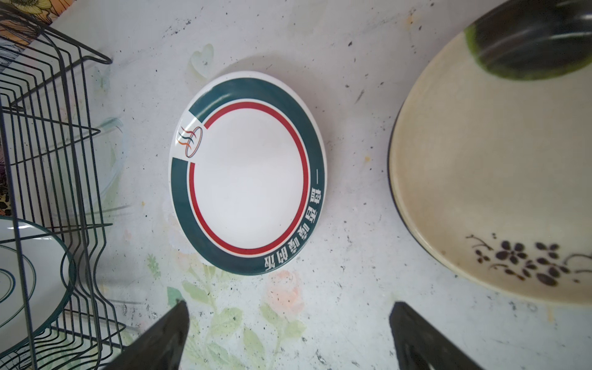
Q: Relative to the cream floral plate at (490,163), is the teal-and-red-rimmed plate at (247,165) farther from or closer to the camera? Answer in JSON.
A: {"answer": "farther"}
Q: Is the cream floral plate at (490,163) on the left-hand side of the gripper? Answer in JSON.
A: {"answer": false}
Q: Are my jaws positioned on the left of the teal-and-red-rimmed plate at (247,165)? Answer in JSON.
A: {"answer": false}
Q: Considering only down and up in the image, which one brings the gripper closer to the cream floral plate at (490,163)? Answer in JSON.
A: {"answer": "up"}
